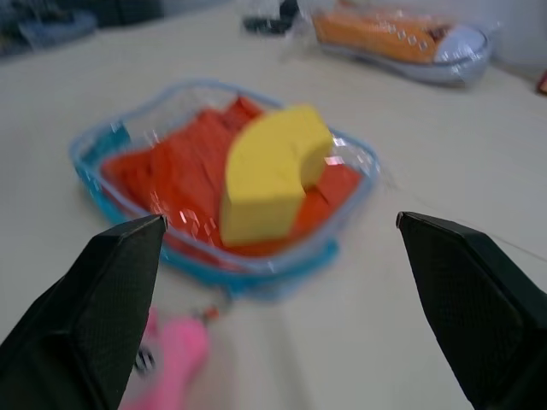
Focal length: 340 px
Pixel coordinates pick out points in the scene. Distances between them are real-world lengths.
Operator: How far apart, point to point, are pixel (x=418, y=204) and pixel (x=107, y=349)?
Robot: 28 cm
Operator: Between pixel (x=301, y=155) and pixel (x=303, y=306), what's the distance?
Robot: 10 cm
Operator: What depth would a depth sensor at the camera report for pixel (x=244, y=160)?
Robot: 23 cm
Operator: What margin of depth does pixel (x=418, y=204) have over pixel (x=303, y=306)?
Robot: 7 cm
Operator: What's the camera's distance to pixel (x=348, y=26)?
Robot: 50 cm
Operator: Are the camera and pixel (x=301, y=155) less than 10 cm apart? Yes or no?
Robot: no
